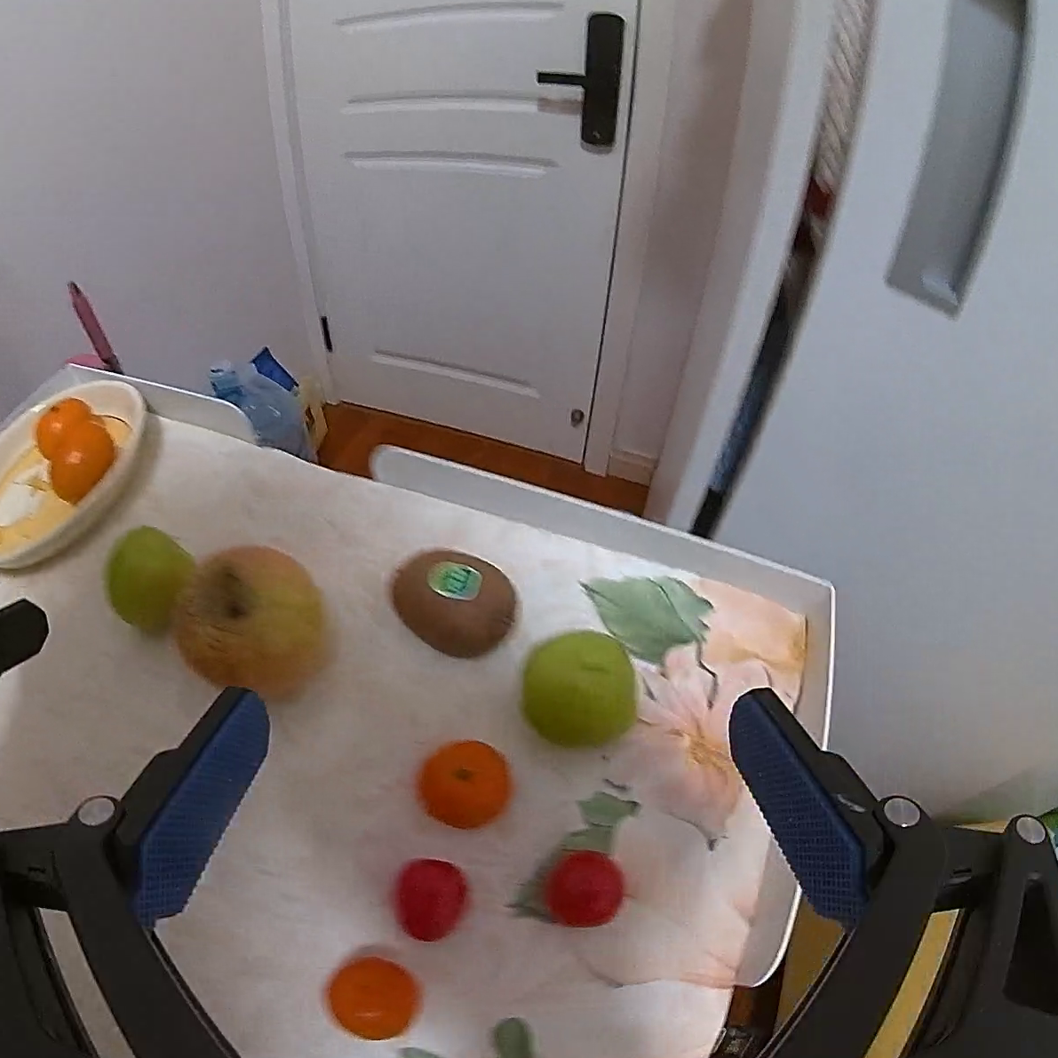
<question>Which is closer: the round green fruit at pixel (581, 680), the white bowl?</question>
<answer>the round green fruit</answer>
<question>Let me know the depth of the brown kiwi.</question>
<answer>about 24.4 cm</answer>
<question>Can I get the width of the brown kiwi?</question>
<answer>about 6.0 cm</answer>
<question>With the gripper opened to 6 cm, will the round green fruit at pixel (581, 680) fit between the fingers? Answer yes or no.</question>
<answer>yes</answer>
